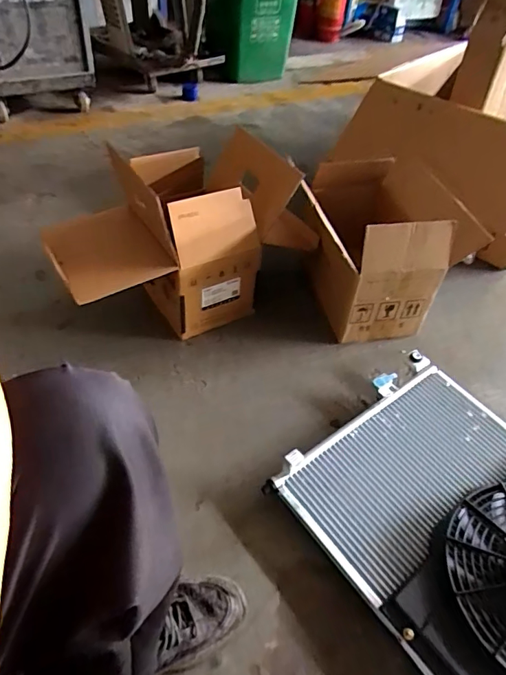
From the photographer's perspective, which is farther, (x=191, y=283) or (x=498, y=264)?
(x=498, y=264)

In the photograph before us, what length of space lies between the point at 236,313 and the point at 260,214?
22.6 centimetres

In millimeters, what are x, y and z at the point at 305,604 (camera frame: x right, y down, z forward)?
(75, 380, 670)

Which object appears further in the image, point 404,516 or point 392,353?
point 392,353

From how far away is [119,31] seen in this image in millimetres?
1892

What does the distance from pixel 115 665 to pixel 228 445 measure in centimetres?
45.4

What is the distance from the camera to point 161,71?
1.802 meters

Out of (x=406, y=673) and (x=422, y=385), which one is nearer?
(x=406, y=673)

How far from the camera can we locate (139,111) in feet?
5.656

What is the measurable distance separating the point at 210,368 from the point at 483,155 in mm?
782

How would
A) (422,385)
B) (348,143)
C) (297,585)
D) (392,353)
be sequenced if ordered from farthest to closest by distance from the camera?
(348,143)
(392,353)
(422,385)
(297,585)

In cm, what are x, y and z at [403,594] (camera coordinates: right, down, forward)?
(20.9, 35.7, 65.2)

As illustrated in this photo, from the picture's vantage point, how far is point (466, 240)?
890 millimetres

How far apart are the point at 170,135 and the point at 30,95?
490 millimetres

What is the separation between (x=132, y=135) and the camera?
1547 millimetres

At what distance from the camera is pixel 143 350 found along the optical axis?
0.983 metres

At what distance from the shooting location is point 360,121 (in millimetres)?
1202

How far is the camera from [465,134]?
1.069 metres

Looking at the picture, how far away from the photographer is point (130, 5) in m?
1.930

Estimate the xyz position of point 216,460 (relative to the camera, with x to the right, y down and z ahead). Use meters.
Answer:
(-0.064, 0.214, 0.818)

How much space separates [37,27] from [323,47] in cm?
137.0

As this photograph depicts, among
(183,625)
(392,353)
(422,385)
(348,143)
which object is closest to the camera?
(183,625)

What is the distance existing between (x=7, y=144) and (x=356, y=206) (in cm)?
116.8
